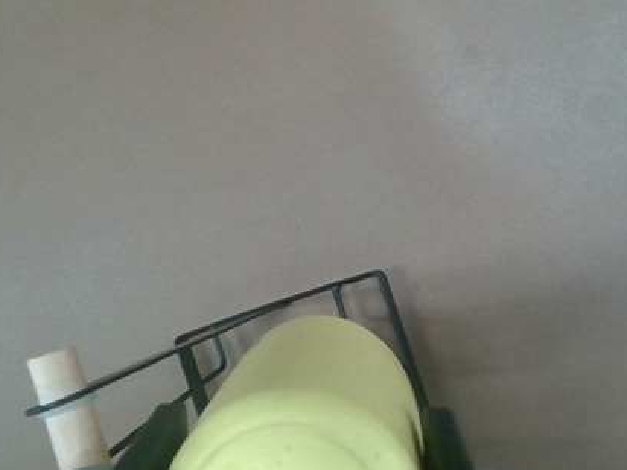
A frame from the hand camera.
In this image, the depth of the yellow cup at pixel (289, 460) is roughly 12.5cm.
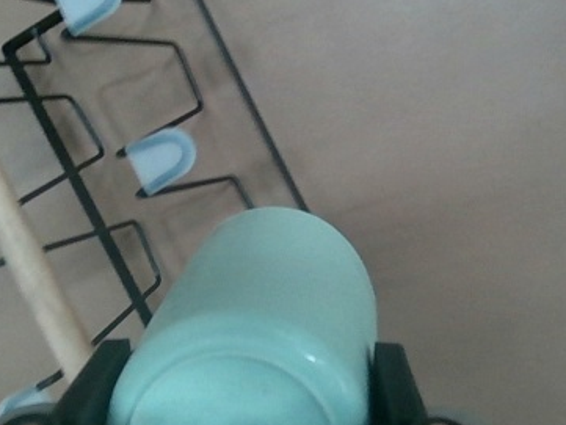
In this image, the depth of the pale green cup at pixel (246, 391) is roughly 12.7cm.
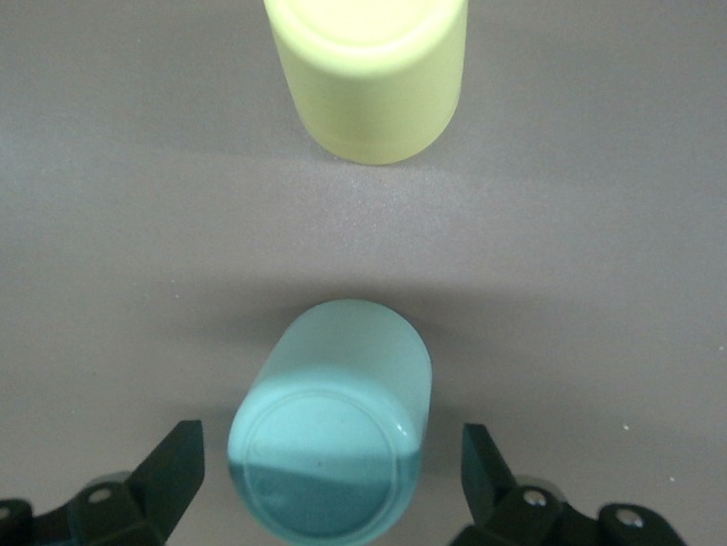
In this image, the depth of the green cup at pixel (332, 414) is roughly 12.1cm.
